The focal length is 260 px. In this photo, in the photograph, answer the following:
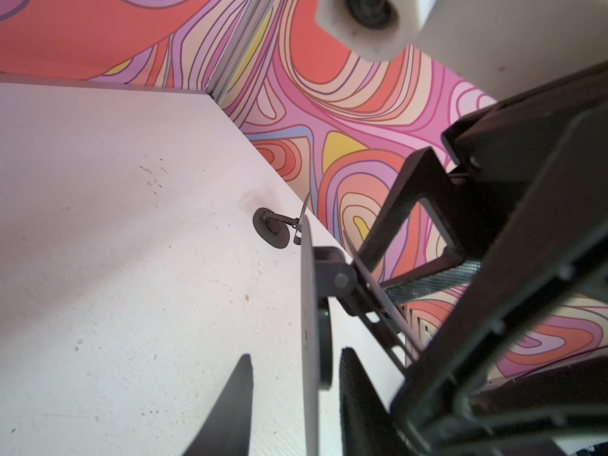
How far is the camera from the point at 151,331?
9.76 inches

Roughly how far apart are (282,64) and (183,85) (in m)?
0.23

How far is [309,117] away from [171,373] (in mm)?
546

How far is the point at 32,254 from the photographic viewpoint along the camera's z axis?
216 millimetres

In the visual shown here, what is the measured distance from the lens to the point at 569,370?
6.8 cm

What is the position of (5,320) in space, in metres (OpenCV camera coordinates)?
(-0.232, 0.067, 0.183)

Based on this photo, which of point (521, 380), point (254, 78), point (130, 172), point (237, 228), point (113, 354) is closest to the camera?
point (521, 380)

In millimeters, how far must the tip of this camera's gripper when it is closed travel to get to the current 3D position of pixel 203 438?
41

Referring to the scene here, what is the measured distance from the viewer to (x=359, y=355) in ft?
1.47

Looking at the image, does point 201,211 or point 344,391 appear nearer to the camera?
point 344,391

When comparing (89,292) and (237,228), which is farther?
(237,228)

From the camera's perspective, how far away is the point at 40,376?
0.18m

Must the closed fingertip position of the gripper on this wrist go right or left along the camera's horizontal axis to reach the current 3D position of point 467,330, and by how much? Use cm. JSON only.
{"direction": "right", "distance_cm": 4.4}

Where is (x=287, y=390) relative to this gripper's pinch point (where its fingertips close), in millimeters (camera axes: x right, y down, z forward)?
(-16, 139, 221)

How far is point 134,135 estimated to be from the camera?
1.232 ft

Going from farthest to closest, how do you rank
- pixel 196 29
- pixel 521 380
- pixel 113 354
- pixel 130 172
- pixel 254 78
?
pixel 254 78 > pixel 196 29 > pixel 130 172 > pixel 113 354 > pixel 521 380

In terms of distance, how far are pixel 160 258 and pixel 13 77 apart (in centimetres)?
29.4

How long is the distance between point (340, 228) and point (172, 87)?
506mm

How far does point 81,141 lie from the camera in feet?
1.01

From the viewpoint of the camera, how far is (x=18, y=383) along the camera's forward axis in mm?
171

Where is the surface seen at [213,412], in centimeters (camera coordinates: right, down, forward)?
(-2.4, 4.6, 6.6)

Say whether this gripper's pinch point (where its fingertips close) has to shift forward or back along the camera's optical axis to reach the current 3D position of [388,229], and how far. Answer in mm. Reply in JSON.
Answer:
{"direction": "forward", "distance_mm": 38}

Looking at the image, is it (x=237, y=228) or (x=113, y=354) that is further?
(x=237, y=228)

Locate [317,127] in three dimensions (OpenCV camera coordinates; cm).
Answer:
(2.9, -22.6, 60.9)

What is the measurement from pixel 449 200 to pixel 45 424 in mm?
296

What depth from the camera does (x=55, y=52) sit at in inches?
13.26

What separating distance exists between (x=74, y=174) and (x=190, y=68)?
1.278ft
